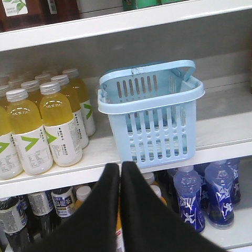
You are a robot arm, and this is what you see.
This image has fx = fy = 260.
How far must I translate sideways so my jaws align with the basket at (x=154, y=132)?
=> right by 7.0 cm
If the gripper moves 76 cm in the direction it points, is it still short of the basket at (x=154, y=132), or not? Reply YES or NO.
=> NO
